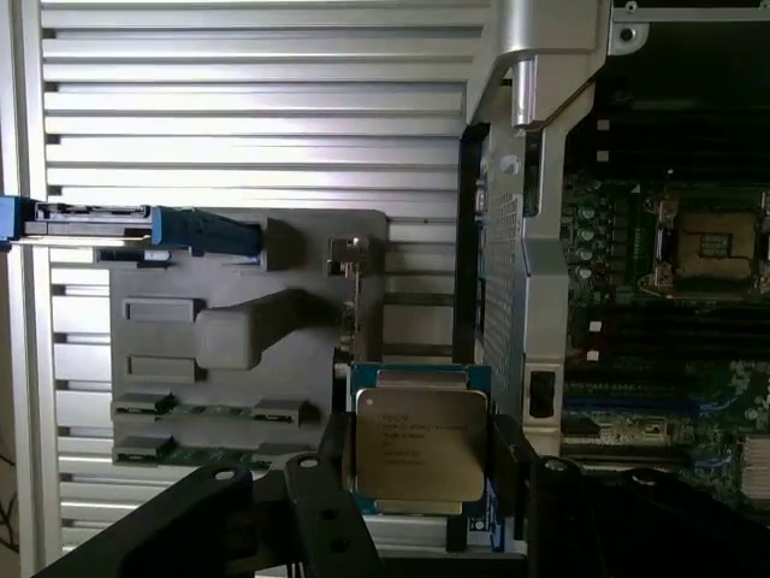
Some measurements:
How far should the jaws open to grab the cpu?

approximately 4 centimeters

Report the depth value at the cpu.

approximately 14 centimeters

